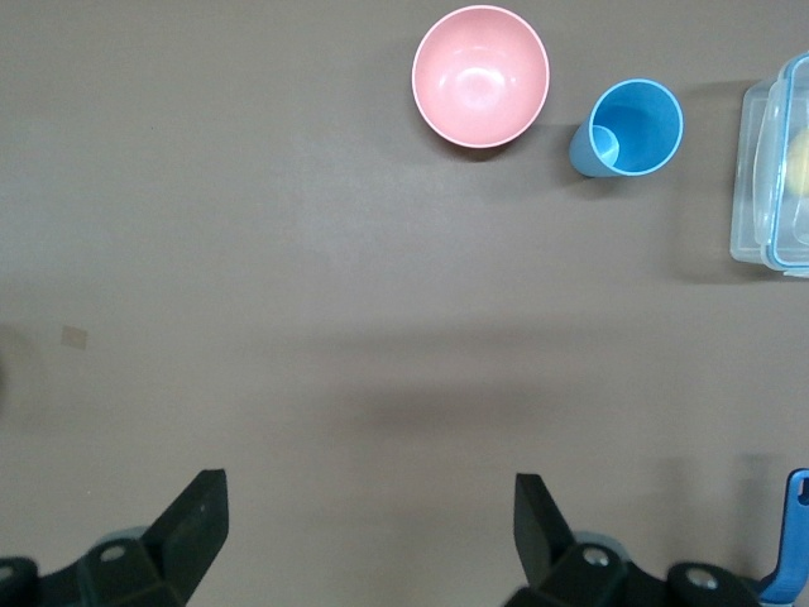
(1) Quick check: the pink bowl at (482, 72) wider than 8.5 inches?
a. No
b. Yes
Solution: a
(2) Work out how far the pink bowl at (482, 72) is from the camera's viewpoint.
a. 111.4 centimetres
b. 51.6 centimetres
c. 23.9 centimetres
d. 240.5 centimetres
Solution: b
